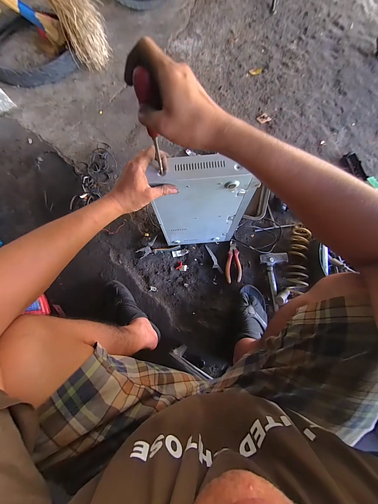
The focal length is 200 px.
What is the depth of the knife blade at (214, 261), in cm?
81.6
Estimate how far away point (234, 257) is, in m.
0.790
